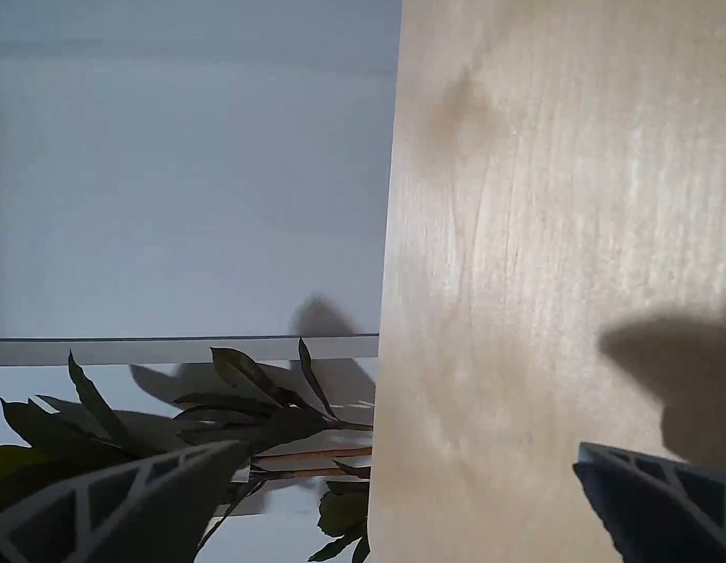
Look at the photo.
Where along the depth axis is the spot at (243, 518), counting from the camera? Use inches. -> 62.8
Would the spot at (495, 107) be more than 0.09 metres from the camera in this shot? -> yes
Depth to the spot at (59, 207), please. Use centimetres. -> 142.0
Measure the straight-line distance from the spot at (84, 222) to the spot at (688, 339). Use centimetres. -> 159.8
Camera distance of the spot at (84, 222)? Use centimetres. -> 143.9
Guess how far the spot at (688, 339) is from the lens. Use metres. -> 0.113
